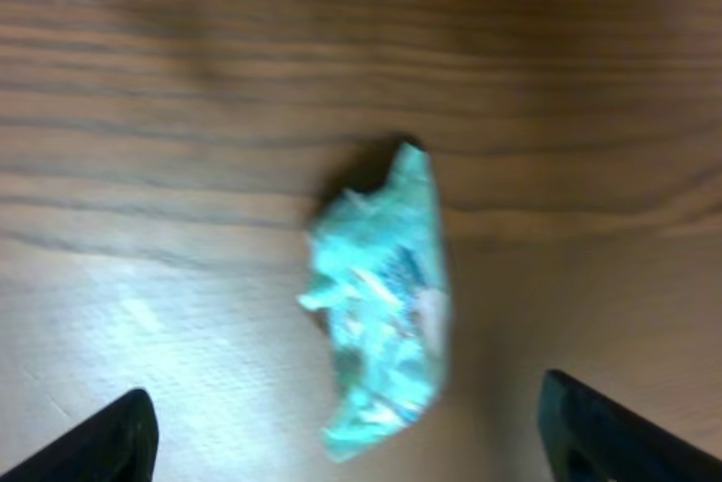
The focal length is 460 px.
the crinkly teal plastic packet side relative to gripper (left/right) - Right
the crinkly teal plastic packet along-axis offset from the gripper tips - 8.3 centimeters
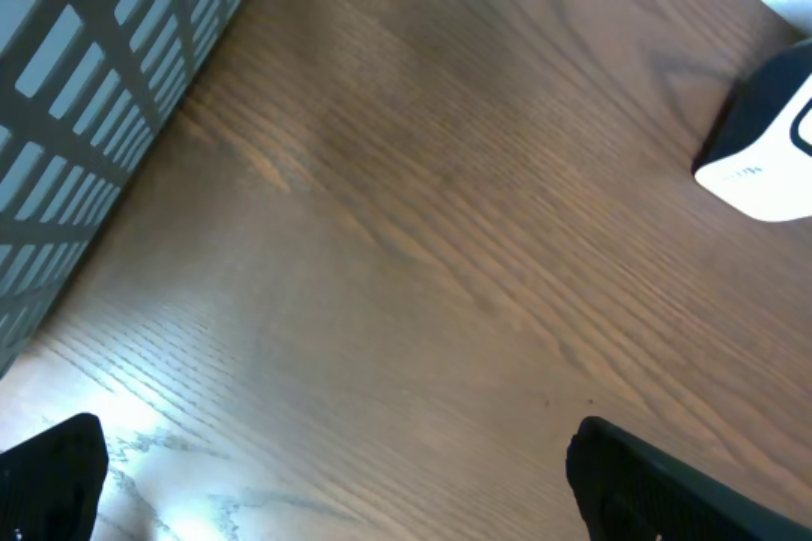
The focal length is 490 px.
the grey slatted basket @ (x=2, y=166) side relative to gripper (left/right) - Left
the grey slatted basket along-axis offset from the gripper tips - 7.2 centimeters
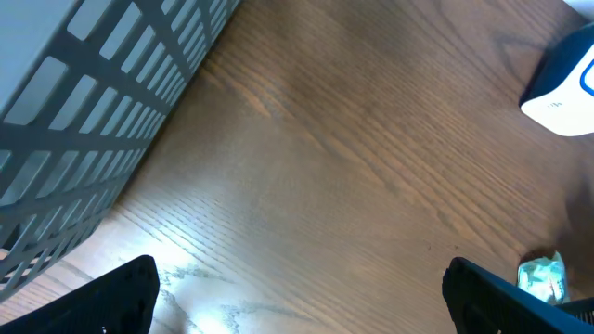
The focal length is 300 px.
the grey slatted basket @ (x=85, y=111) side relative to gripper (left/right) - Left
the grey slatted basket along-axis offset from the gripper tips - 7.0 centimeters
